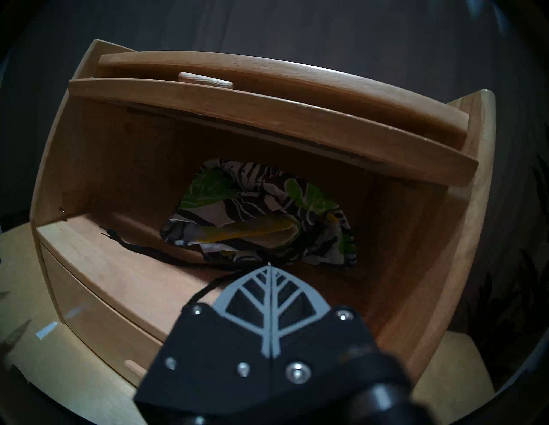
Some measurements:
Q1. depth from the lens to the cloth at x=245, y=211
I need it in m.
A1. 0.259 m

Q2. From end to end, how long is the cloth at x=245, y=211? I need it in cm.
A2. 22.1 cm

